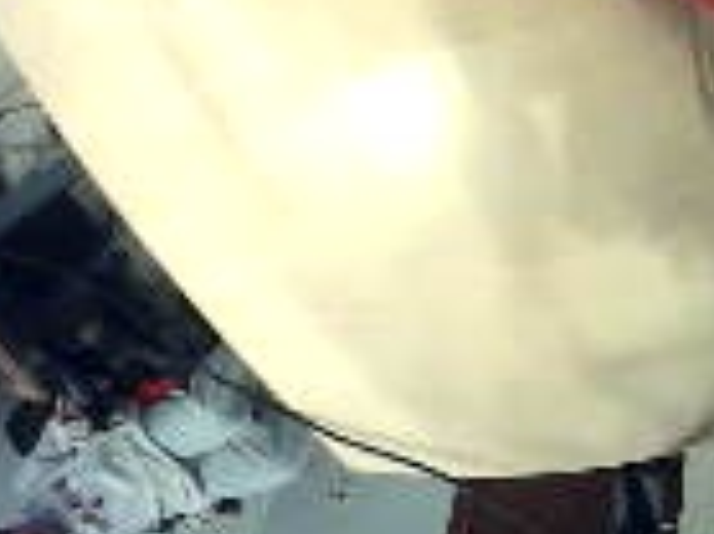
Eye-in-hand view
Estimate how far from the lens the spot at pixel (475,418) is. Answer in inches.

10.0in.

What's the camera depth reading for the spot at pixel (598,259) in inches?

5.9in.

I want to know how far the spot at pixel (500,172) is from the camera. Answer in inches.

5.3in.

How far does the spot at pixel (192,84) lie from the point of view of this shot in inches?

5.5in.

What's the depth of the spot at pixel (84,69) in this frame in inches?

5.7in.

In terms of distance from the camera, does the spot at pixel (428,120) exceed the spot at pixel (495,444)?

No.

